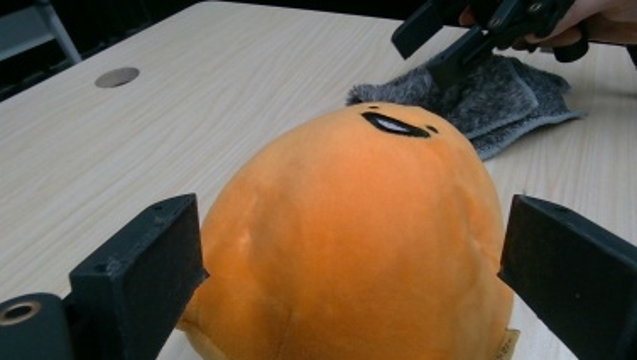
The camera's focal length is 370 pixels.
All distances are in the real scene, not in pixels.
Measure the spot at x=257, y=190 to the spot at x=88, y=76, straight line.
roughly 44.1 centimetres

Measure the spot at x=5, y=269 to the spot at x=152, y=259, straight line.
roughly 24.4 centimetres

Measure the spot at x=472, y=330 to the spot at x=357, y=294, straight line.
roughly 3.6 centimetres

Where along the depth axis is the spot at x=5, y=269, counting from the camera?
roughly 23.7 centimetres

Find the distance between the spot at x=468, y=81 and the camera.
roughly 28.8 centimetres

